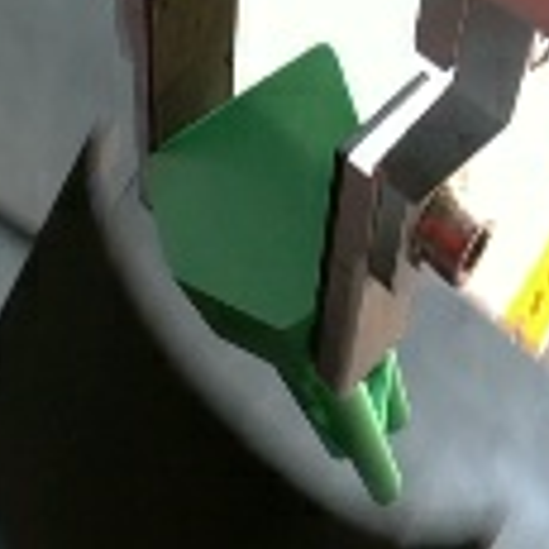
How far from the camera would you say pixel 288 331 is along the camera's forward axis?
0.13 metres

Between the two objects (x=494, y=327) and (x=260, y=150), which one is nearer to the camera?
(x=260, y=150)

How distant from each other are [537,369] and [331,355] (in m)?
0.39

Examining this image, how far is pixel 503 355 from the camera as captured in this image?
0.48 m

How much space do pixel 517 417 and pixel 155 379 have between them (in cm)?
33.5

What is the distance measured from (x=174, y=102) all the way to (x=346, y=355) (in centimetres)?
5.1

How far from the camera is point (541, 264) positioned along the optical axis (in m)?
0.56

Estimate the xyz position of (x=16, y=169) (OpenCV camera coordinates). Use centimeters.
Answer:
(-15.3, -4.7, 44.2)

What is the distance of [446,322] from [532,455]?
0.300 ft

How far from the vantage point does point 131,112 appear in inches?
21.89

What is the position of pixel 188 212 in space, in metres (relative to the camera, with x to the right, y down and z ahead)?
(-0.016, -0.008, 0.140)

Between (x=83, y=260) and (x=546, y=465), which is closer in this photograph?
(x=83, y=260)

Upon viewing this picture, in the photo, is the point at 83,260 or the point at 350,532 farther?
the point at 83,260

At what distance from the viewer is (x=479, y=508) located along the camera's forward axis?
0.40m

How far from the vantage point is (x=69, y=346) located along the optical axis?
0.17 m

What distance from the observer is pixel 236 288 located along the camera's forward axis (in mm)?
133

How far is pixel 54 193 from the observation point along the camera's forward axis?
46.9 cm

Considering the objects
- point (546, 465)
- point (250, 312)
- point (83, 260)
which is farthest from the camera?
point (546, 465)

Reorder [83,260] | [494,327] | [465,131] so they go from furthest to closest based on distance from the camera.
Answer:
[494,327], [83,260], [465,131]

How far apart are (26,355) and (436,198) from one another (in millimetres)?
112

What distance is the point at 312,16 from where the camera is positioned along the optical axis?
2.391 feet

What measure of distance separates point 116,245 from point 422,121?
8.9cm

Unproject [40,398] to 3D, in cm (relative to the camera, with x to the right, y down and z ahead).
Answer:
(-5.6, 2.2, 17.5)
